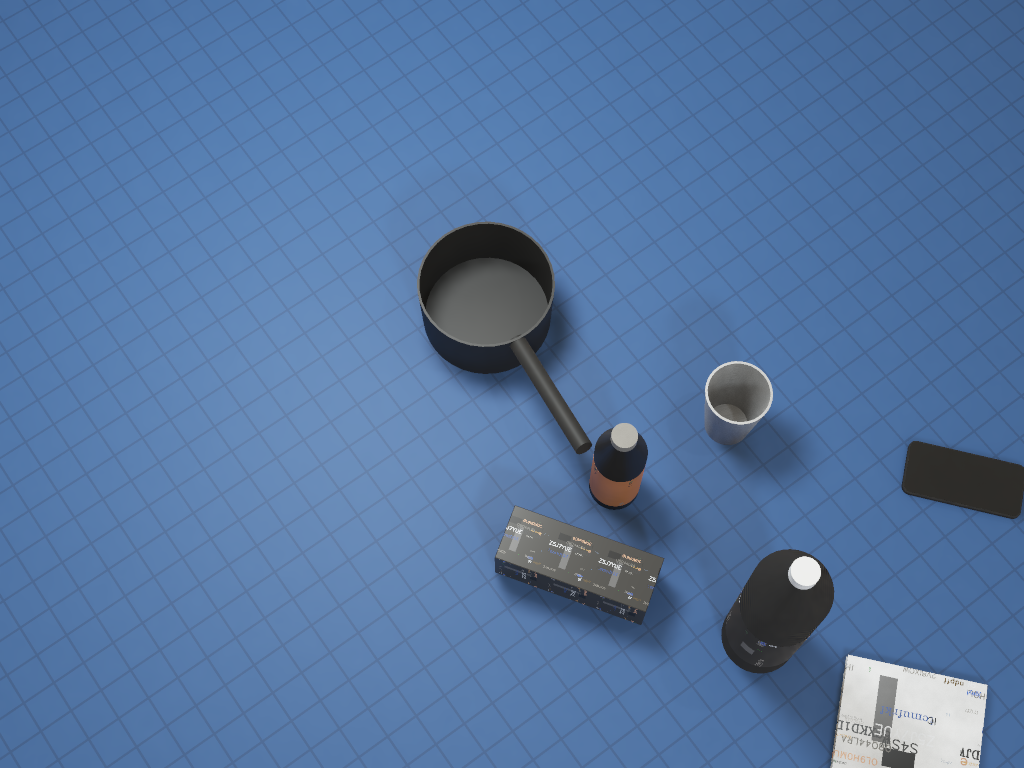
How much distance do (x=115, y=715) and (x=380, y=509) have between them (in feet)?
1.28

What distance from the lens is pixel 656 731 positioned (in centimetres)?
176.6

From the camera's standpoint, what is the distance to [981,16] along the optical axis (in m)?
2.13

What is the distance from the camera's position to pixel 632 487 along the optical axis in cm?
179.5

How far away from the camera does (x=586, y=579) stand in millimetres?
1760

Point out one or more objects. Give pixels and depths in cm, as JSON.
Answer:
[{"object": "phone", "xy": [963, 479], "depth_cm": 187.0}]

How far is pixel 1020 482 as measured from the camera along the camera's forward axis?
186.9 cm

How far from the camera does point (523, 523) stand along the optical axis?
5.854 feet

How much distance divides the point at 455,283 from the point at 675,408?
0.33m

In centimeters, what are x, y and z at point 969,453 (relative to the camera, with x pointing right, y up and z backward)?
(56.7, -8.6, -188.3)

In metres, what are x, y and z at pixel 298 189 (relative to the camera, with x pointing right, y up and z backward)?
(-0.284, 0.259, -2.025)

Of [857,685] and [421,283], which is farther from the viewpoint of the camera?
[421,283]

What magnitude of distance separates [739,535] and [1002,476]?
1.099ft

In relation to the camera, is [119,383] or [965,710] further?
[119,383]

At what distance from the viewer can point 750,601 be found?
5.238 ft

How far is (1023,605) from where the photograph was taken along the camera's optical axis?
182.1cm

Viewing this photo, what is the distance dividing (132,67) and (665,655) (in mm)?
1075
